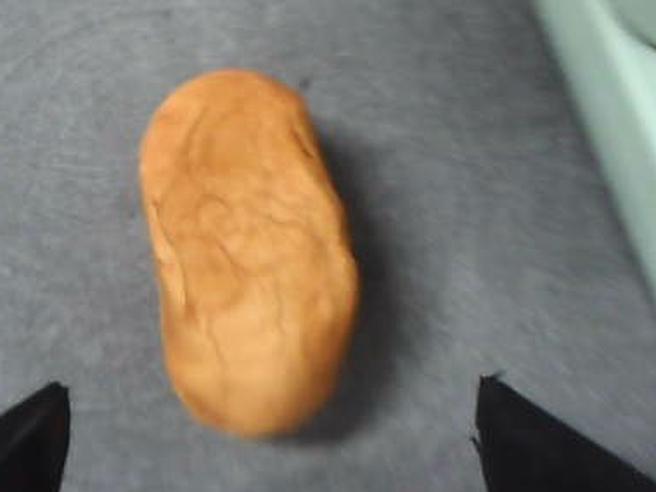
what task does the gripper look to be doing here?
Probably lining up to grasp an item
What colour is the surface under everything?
The surface is grey.
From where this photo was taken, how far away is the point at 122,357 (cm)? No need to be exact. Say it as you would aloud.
Twenty-two centimetres
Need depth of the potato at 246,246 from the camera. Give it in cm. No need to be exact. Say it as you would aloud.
Eighteen centimetres
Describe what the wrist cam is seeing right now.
A single lumpy, oblong orange-brown item, like a potato or bread roll, lies on a grey surface. Two dark gripper fingertips show at the lower left and lower right edges. Part of a pale green object is visible along the right side.
